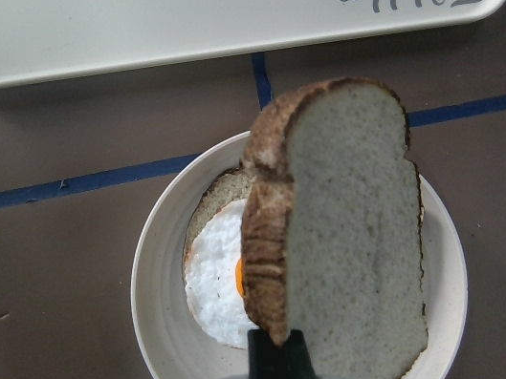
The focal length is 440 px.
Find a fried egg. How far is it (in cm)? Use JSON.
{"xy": [216, 283], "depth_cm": 26.1}
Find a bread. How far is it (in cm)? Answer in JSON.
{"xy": [346, 263], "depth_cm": 15.8}
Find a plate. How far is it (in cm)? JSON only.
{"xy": [149, 292], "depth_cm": 26.4}
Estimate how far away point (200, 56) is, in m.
0.284
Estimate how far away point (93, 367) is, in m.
0.281
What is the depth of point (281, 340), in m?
0.143
